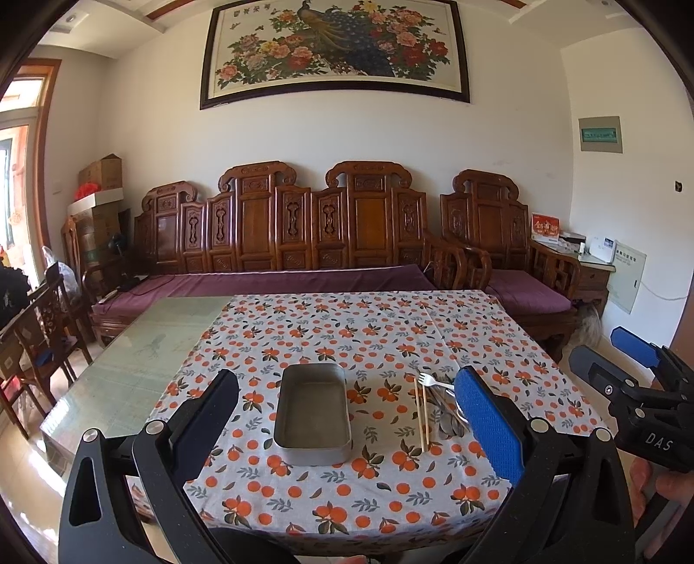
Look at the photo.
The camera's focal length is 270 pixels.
the surface at 295,80 or the surface at 482,159 nearer camera: surface at 295,80
the surface at 204,94 distance to camera (m): 1.24
distance from camera to the surface at 312,283 (m): 1.37
the surface at 296,224 depth estimate (m): 1.56
line length the surface at 296,224 to the surface at 482,159 (m): 1.33
